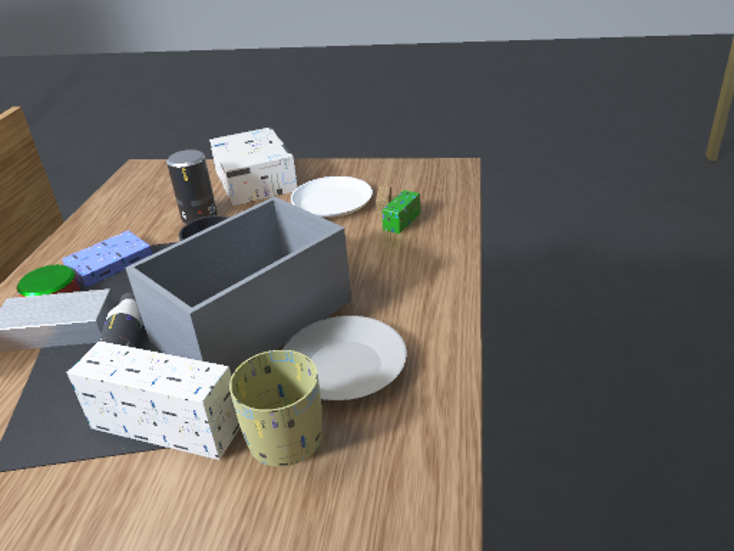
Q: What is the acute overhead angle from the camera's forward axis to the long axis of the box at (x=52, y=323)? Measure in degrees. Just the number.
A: 89
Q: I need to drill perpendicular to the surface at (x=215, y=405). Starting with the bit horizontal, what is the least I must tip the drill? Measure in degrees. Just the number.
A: 0
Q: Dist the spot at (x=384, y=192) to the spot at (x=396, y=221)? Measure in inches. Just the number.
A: 4
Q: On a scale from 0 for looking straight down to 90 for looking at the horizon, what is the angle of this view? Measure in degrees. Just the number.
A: 56
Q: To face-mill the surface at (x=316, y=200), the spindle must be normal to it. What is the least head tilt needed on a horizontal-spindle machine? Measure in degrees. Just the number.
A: 89
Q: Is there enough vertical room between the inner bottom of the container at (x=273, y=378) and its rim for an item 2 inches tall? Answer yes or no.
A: Yes
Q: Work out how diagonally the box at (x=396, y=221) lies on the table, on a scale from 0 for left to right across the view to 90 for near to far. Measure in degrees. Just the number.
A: 59
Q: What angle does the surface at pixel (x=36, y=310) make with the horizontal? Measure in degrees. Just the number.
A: 0
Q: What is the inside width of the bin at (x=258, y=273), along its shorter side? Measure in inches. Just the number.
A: 5
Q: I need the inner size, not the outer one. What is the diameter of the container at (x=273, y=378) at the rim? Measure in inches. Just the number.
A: 4
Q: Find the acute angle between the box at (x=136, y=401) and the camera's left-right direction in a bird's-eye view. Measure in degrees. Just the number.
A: 19
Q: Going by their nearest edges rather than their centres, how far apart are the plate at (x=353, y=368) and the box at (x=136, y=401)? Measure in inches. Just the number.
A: 3
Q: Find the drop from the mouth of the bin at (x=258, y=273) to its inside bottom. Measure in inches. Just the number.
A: 5
